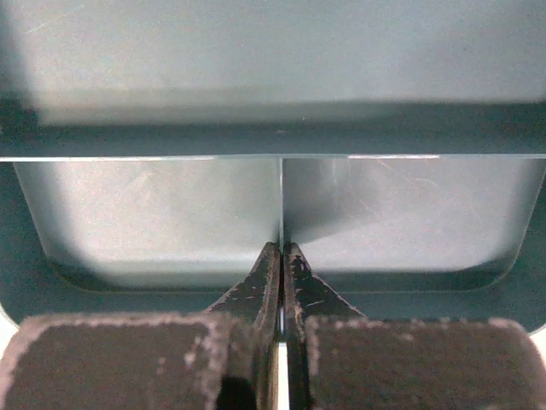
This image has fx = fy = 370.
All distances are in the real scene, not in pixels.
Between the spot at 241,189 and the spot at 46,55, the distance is 78 mm.
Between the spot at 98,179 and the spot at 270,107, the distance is 70 mm.
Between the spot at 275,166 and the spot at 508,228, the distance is 97 mm.
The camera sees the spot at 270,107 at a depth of 128 mm.
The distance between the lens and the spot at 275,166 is 136 mm.
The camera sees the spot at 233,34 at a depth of 118 mm.
